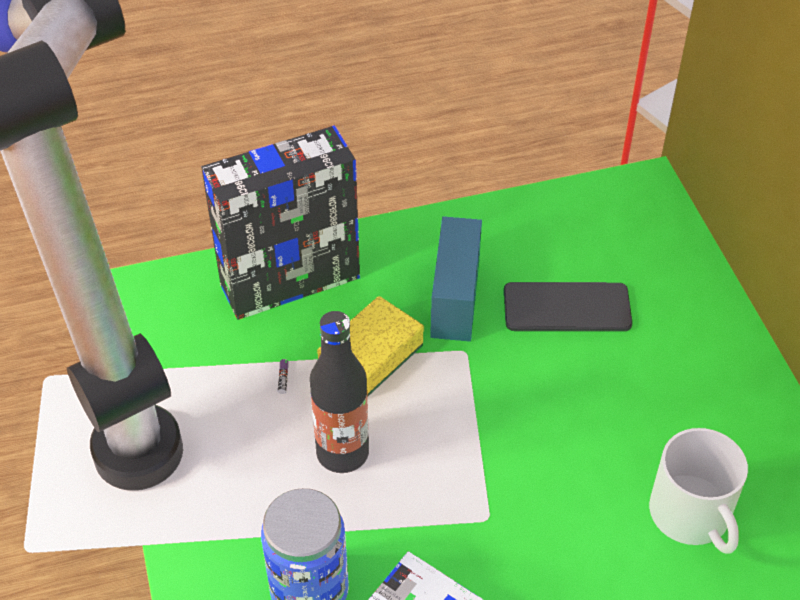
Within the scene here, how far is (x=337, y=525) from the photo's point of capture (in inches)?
50.17

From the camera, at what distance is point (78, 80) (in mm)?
3032

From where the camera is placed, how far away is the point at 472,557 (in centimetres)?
141.0

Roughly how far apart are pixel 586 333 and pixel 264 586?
0.499 metres

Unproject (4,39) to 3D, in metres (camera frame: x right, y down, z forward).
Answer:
(-0.427, -0.282, 1.432)

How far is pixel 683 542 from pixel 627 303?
0.328 meters

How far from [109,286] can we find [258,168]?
0.871 feet

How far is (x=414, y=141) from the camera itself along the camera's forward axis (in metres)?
2.902

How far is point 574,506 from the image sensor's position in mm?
1450

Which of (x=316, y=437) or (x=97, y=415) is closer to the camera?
(x=97, y=415)

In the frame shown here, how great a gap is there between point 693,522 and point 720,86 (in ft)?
1.761

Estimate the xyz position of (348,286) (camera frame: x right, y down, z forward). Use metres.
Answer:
(-0.064, -0.017, 1.652)

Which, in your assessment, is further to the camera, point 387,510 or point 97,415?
point 387,510

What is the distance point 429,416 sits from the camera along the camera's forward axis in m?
1.525

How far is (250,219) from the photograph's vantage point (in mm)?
1498

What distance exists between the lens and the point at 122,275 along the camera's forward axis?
5.459ft
